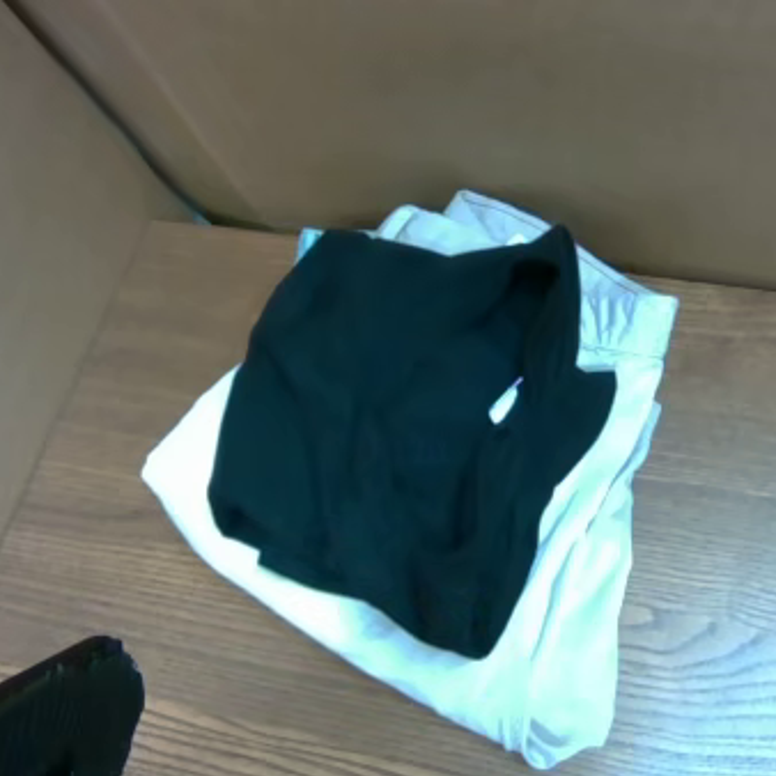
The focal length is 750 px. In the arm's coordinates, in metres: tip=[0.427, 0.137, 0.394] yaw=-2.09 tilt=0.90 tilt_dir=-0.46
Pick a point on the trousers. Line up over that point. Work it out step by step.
Trousers: at (556, 655)
Spot straight below the gripper: (537, 744)
Offset right in the picture: about 0.013 m
Offset up in the picture: about 0.048 m
Picture right, in the arm's axes = (cos(yaw), sin(yaw)) = (cos(-2.09), sin(-2.09)) = (-0.496, -0.868)
Picture up, in the arm's axes = (-sin(yaw), cos(yaw)) = (0.868, -0.496)
Move = offset right * picture right + offset up * picture up = 0.013 * (-0.496, -0.868) + 0.048 * (0.868, -0.496) = (0.035, -0.035) m
Target = tip + move = (0.427, 0.137) + (0.035, -0.035) = (0.462, 0.102) m
Length of the move = sqrt(0.035^2 + (-0.035)^2) = 0.049 m
Lined up already (within 0.02 m)? 0.049 >= 0.02, so no
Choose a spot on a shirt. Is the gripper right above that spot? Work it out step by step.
Shirt: at (396, 437)
Spot straight below the gripper: (537, 744)
Offset right in the picture: about -0.075 m
Offset up in the picture: about 0.159 m
Picture right, in the arm's axes = (cos(yaw), sin(yaw)) = (cos(-2.09), sin(-2.09)) = (-0.496, -0.868)
Picture up, in the arm's axes = (-sin(yaw), cos(yaw)) = (0.868, -0.496)
Move = offset right * picture right + offset up * picture up = -0.075 * (-0.496, -0.868) + 0.159 * (0.868, -0.496) = (0.175, -0.014) m
Target = tip + move = (0.427, 0.137) + (0.175, -0.014) = (0.602, 0.123) m
Length of the move = sqrt(0.175^2 + (-0.014)^2) = 0.176 m
Lined up (within 0.02 m)? 0.176 >= 0.02, so no
